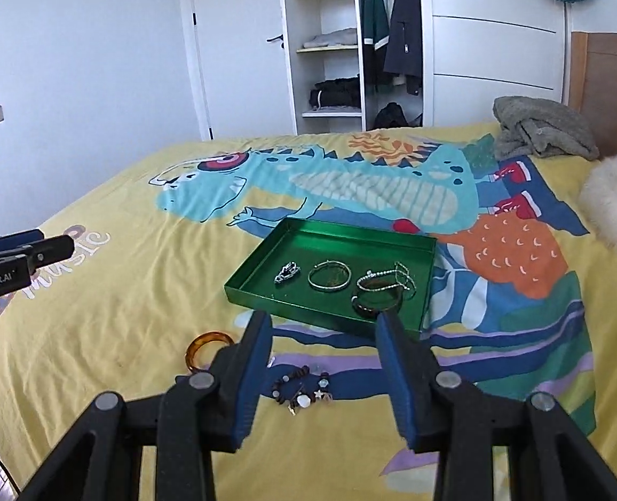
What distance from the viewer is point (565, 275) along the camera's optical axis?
0.354 metres

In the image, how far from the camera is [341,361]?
403 mm

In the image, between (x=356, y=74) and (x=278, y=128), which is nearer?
(x=356, y=74)

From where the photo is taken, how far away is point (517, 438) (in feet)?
0.205

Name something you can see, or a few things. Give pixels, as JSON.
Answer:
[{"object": "beaded bracelet", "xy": [302, 388]}]

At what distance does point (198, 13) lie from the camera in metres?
1.993

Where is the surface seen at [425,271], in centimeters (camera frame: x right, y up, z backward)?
(19.5, -3.6, -52.3)

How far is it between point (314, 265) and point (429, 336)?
241 mm

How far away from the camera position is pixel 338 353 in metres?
0.414

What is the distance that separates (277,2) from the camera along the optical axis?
70.43 inches

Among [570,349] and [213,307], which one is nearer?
[570,349]

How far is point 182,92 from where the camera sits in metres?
2.325

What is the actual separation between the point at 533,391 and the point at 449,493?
349 millimetres

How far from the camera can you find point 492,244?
0.522 m

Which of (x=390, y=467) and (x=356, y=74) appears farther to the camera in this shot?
(x=356, y=74)

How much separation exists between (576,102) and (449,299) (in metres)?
1.192

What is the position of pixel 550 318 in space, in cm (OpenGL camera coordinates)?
(32.3, -9.8, -34.7)

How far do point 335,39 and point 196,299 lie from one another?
5.315 ft
